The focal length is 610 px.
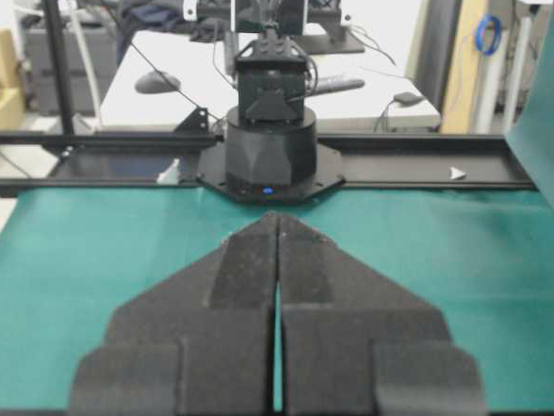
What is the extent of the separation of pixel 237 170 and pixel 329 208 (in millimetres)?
129

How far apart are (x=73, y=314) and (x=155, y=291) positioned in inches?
20.37

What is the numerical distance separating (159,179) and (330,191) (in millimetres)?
227

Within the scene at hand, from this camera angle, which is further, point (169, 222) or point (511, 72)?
point (511, 72)

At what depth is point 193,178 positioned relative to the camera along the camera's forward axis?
82.4 cm

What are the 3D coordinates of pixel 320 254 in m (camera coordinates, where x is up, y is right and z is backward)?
(-0.009, 0.009, -0.121)

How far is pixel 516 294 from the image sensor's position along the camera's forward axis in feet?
2.04

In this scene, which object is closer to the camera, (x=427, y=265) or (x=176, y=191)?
(x=427, y=265)

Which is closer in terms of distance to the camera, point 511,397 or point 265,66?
point 511,397

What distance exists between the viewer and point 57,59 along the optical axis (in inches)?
35.61

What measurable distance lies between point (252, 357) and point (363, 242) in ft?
2.04

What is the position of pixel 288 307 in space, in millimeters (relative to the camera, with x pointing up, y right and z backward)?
(-17, 2, -103)

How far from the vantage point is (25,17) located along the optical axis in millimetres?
3202

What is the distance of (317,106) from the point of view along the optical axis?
1182 millimetres

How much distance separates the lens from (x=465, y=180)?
831mm

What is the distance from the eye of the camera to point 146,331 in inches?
3.44

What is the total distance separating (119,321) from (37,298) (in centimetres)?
55.8

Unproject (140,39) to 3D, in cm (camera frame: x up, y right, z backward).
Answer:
(42.0, -33.9, -152.8)

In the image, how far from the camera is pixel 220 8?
2.181 ft

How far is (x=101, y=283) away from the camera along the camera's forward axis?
24.58 inches

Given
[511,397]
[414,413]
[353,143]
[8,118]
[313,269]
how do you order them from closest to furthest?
[414,413] → [313,269] → [511,397] → [353,143] → [8,118]

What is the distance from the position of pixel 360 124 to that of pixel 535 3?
42.98 inches

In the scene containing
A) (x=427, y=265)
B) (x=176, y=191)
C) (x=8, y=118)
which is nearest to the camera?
(x=427, y=265)
